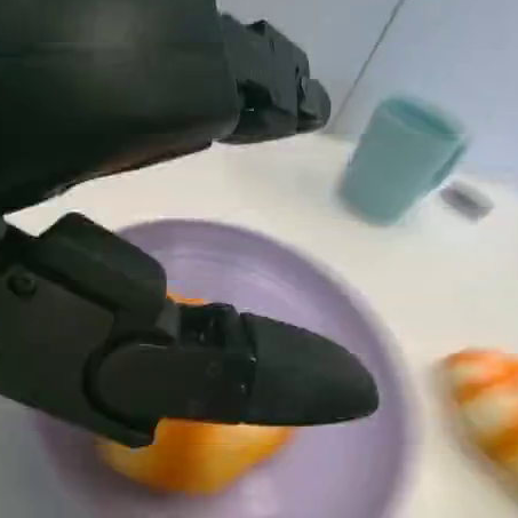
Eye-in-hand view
Q1. With respect to the teal mug at 400,158, does the plate at 343,308 appear down or up in the frame? Format: JSON
A1. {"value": "down"}

Q2. Is the teal mug at 400,158 broader than 20 cm? Format: JSON
A2. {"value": false}

Q3. left or right: which way must the plate at 343,308 shift to be centred horizontally in the frame? Format: JSON
A3. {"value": "left"}

